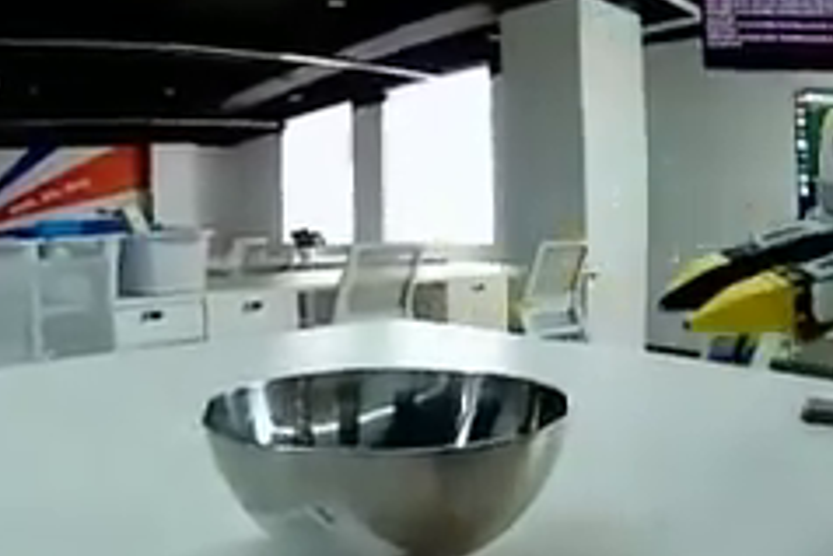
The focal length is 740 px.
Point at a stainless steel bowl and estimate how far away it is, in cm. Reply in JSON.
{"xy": [379, 473], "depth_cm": 31.2}
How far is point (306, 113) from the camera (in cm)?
591.0
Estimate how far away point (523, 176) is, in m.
4.890
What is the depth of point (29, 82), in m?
5.509
